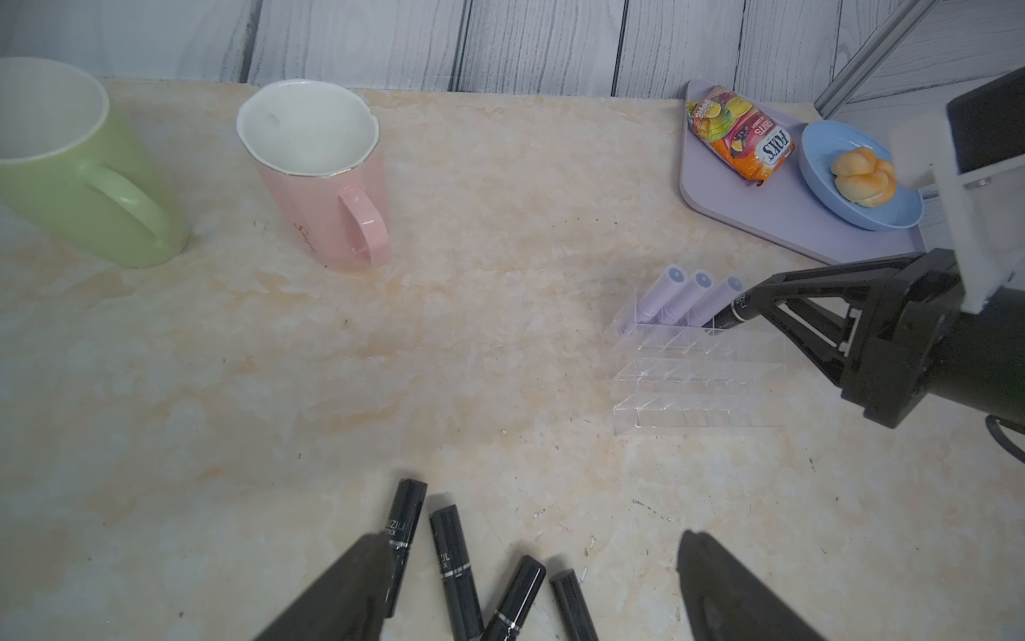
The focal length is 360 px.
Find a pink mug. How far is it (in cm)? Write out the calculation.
Position in the image: (307, 127)
Opposite edges: (276, 202), (378, 145)
Apparent size = √((378 − 276)² + (202 − 145)²) = 117 px
Real size ≈ 7.7 cm
Depth = focal length × real size / apparent size = 360 × 7.7 / 117 = 23.7 cm
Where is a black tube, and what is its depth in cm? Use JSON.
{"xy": [411, 492], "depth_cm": 24.3}
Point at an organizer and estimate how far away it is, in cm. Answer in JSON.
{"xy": [685, 397], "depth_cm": 33.6}
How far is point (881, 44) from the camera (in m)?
0.572
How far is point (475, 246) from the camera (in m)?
0.351
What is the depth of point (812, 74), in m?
0.607
